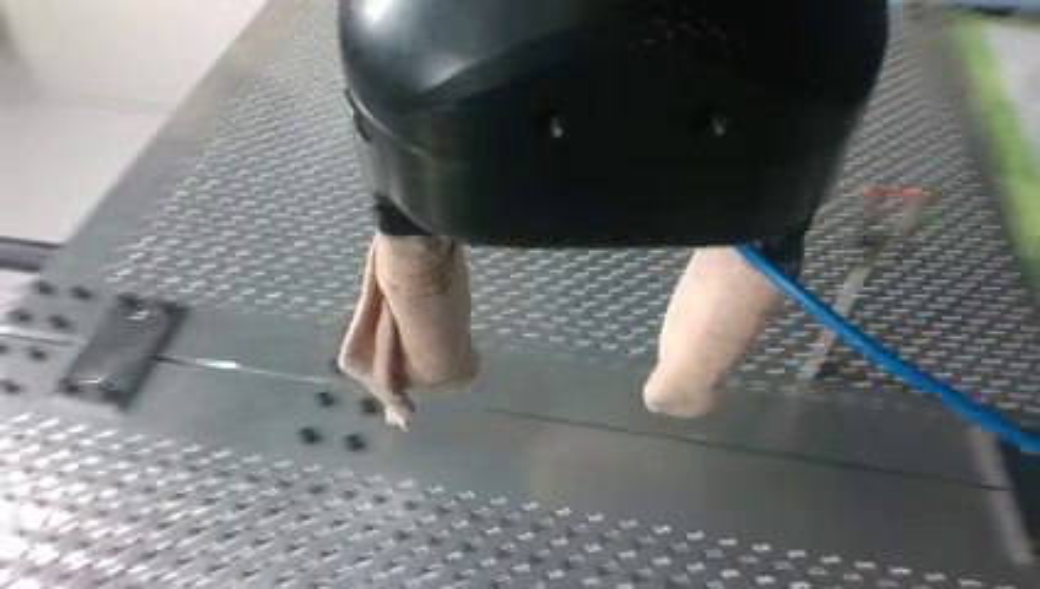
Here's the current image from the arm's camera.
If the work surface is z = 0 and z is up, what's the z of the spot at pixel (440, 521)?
It's 0.000 m up.

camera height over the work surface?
It's 0.419 m up.

